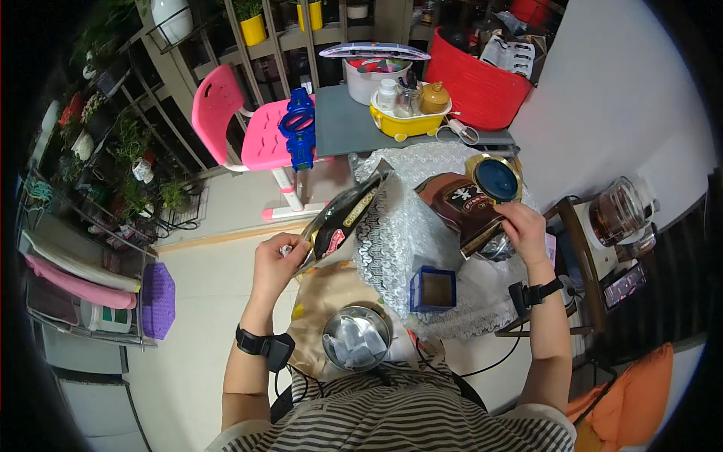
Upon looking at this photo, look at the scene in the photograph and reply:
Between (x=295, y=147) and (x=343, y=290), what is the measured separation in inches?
18.13

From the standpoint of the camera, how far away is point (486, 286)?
0.47 m

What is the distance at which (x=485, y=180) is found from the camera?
58.2 centimetres

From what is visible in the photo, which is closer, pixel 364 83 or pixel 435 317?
pixel 435 317

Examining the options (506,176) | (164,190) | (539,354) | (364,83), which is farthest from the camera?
(164,190)

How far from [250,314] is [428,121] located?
0.67 m

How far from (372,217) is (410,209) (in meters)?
0.10

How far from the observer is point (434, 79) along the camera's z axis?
25.95 inches

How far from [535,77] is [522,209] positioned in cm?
47.4

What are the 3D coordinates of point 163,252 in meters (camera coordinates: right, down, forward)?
(-1.336, 0.164, 1.047)

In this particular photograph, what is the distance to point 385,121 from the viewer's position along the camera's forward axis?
633 mm

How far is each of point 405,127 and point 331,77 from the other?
4.871 feet

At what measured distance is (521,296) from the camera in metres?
0.37

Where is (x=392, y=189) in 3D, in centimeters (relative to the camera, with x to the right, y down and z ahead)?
(5.8, -9.8, 60.5)

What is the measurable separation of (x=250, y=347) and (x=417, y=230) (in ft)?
1.47

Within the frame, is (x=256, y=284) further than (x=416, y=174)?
No

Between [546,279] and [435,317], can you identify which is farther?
[435,317]

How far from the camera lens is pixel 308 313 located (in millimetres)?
521

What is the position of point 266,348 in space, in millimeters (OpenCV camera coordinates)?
(-162, 189, 301)

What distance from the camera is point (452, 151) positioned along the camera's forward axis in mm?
672

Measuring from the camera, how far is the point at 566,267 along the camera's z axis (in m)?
0.71

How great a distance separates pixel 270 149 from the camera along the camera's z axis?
0.76m

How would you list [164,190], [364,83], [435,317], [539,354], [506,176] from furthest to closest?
1. [164,190]
2. [364,83]
3. [506,176]
4. [435,317]
5. [539,354]
